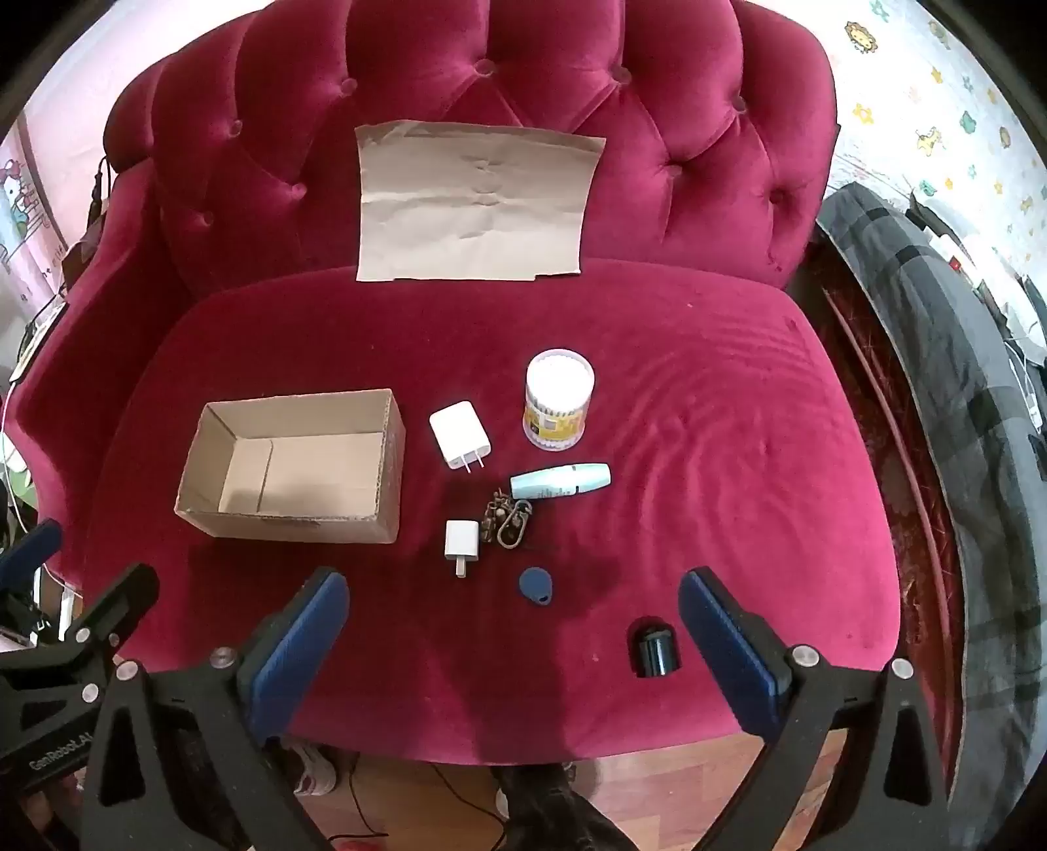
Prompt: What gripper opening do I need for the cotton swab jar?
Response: Around 51 millimetres.

